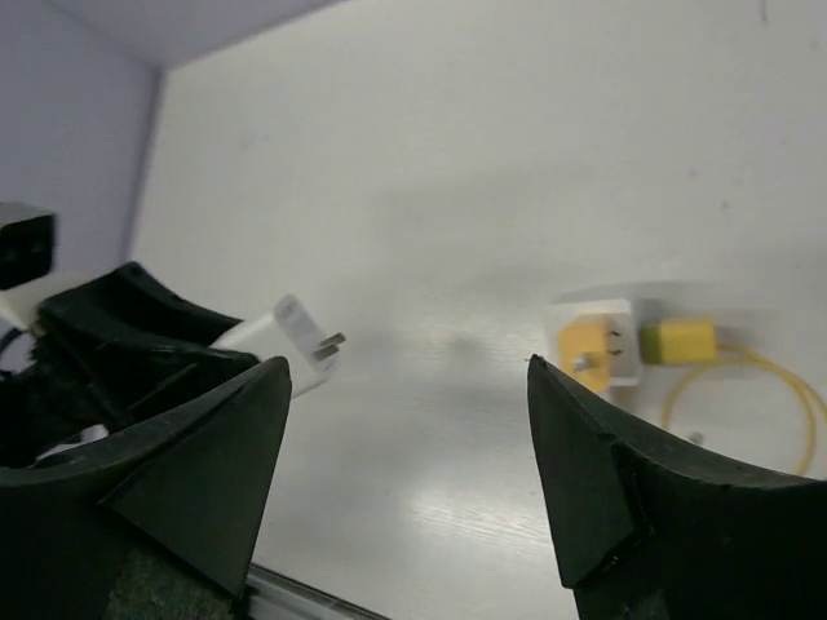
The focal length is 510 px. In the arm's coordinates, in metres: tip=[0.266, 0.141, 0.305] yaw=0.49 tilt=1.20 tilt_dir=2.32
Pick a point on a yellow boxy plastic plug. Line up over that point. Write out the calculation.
Yellow boxy plastic plug: at (582, 341)
Where the gripper would land: (630, 409)
Gap right in the picture ≈ 0.001 m
Gap up in the picture ≈ 0.036 m
Picture right, in the arm's axes = (cos(yaw), sin(yaw)) = (cos(0.49), sin(0.49)) = (0.882, 0.471)
Picture up, in the arm's axes = (-sin(yaw), cos(yaw)) = (-0.471, 0.882)
Move = gap right × picture right + gap up × picture up = 0.001 × (0.882, 0.471) + 0.036 × (-0.471, 0.882) = (-0.016, 0.032) m
Target = tip + move = (0.266, 0.141) + (-0.016, 0.032) = (0.250, 0.173) m
Length of the move = √((-0.016)² + 0.032²) = 0.036 m
Already lined up (within 0.02 m)? 0.036 ≥ 0.02, so no
